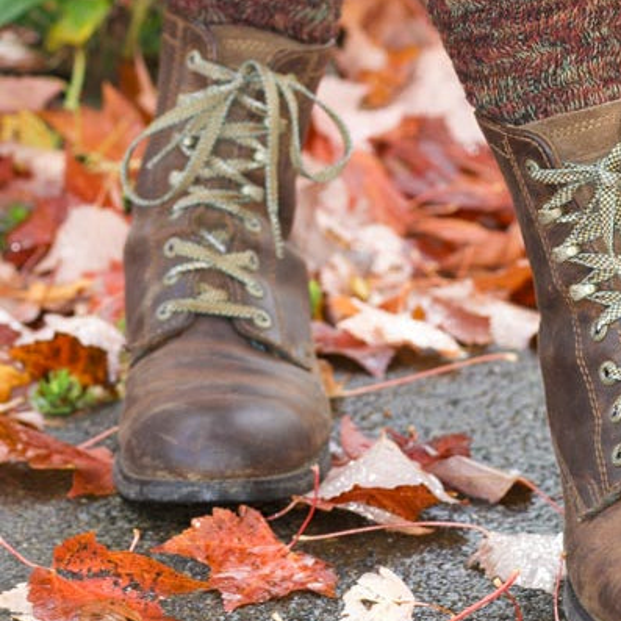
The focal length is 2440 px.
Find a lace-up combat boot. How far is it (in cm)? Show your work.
Location: (224, 277)
Opposite edges: (215, 498), (233, 28)
Span in pixels = √((233 − 215)² + (498 − 28)²) = 470 px
True span ≈ 23.7 cm
Depth = focal length × true span ÷ span in pixels = 2440 × 23.7 ÷ 470 = 123.0 cm
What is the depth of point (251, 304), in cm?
123.0
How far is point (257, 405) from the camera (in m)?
1.17
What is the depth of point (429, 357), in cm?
139.2
